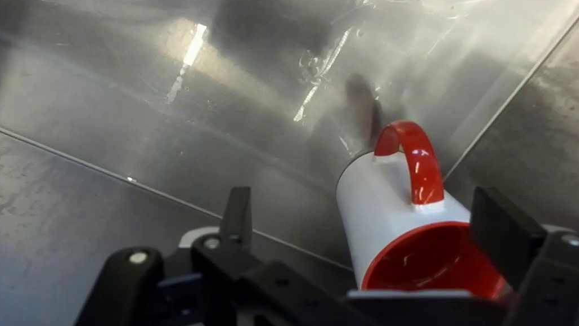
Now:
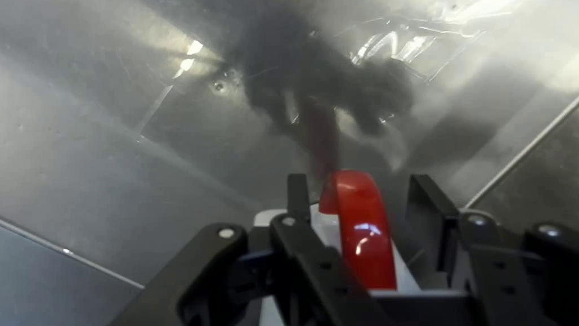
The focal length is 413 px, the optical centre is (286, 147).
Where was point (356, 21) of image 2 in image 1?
[388, 24]
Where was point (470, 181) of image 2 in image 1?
[470, 127]
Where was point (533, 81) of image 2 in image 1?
[508, 53]
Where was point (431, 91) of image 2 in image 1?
[440, 66]
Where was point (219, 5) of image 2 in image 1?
[298, 21]
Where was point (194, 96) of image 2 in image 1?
[280, 84]
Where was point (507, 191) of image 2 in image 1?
[496, 131]
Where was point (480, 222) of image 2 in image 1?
on the gripper
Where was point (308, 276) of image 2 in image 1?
on the gripper
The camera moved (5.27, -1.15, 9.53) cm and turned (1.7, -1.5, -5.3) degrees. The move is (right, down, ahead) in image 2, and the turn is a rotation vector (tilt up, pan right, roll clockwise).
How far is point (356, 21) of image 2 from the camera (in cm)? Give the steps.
In image 1: (388, 24)
Lens distortion: small
With the camera's turn undone = (388, 24) rotated by (-1.7, 1.5, 5.3) degrees = (409, 47)
Disparity in x = 409 - 356 = 53 px
Pixels from centre = 409 - 286 = 123 px
Depth = (focal length * move right - pixels from centre * move ahead) / disparity = (413 * 5.27 - 123 * 9.53) / 53 = (2176.51 - 1172.19) / 53 = 1004.32 / 53 = 18.9 cm
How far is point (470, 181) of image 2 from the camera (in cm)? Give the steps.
In image 1: (470, 127)
Lens distortion: small
With the camera's turn undone = (470, 127) rotated by (-1.7, 1.5, 5.3) degrees = (484, 157)
Disparity in y = 157 - 181 = -24 px
Pixels from centre = 157 - 147 = 10 px
Depth = (focal length * move down - pixels from centre * move ahead) / disparity = (413 * (-1.15) - 10 * 9.53) / (-24) = (-474.95 - 95.3) / (-24) = -570.25 / (-24) = 23.8 cm
